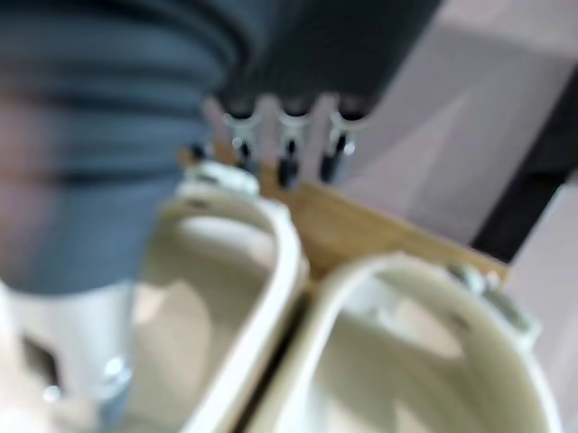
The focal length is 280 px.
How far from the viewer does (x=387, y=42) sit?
0.069 meters

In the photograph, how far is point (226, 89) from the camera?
3.28 inches

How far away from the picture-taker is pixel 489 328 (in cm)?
10.9

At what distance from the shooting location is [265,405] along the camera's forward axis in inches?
3.47

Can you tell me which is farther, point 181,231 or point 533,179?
point 533,179

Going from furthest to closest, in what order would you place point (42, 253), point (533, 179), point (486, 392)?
point (533, 179), point (486, 392), point (42, 253)

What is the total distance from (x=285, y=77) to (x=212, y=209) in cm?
6.5

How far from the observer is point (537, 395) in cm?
9.7

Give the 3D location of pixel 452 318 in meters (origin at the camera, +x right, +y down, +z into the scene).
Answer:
(0.073, 0.036, 0.117)

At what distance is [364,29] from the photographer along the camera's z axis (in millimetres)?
65

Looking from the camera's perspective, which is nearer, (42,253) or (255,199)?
(42,253)

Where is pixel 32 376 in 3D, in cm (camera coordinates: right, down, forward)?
(-5.6, 3.4, 6.6)

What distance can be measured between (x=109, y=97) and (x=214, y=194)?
0.239 feet

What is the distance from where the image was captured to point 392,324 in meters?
0.128

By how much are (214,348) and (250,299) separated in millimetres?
27

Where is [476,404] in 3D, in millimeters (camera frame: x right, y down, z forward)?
(78, 68, 111)

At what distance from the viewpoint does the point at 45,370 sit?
0.066 m

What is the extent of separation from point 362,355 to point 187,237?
0.326 feet

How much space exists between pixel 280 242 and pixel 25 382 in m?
0.123

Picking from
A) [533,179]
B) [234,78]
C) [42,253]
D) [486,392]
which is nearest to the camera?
[42,253]

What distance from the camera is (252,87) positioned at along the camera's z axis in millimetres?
83

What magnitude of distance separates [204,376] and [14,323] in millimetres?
79

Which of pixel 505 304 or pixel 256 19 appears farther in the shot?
pixel 505 304
